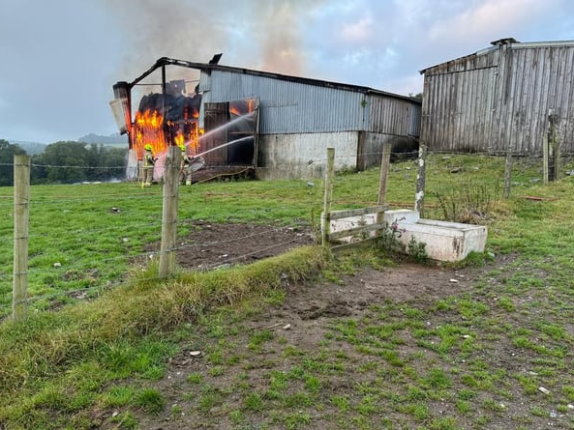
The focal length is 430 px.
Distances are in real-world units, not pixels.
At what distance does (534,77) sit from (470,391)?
17.8 meters

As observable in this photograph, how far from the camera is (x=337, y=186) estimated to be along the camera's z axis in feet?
50.6

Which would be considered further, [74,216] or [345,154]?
[345,154]

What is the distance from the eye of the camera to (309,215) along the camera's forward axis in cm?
1017

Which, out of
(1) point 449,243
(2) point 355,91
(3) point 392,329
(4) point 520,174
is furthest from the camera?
(2) point 355,91

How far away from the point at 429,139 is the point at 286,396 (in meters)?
19.1

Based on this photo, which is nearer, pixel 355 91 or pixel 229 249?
pixel 229 249

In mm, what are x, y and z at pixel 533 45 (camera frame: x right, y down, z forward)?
(9989, -6856, 16988)

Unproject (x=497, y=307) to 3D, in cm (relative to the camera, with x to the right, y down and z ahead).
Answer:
(250, 111, 501)

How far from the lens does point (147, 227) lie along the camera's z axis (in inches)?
374

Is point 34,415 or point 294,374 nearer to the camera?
point 34,415

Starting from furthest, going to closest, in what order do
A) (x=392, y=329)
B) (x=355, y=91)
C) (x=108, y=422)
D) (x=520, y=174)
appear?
1. (x=355, y=91)
2. (x=520, y=174)
3. (x=392, y=329)
4. (x=108, y=422)

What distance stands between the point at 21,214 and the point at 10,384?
1348 mm

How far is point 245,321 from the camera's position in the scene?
446 cm

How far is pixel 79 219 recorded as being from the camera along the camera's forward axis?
1067cm

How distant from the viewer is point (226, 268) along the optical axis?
5.83m

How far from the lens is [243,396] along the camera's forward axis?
3.19m

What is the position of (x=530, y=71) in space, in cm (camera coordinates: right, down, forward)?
(1002, -588, 1724)

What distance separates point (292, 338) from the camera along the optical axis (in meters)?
4.14

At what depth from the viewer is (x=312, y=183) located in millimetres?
17152

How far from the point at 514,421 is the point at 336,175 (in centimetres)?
1703

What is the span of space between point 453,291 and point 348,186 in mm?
9871

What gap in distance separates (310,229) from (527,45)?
1457 cm
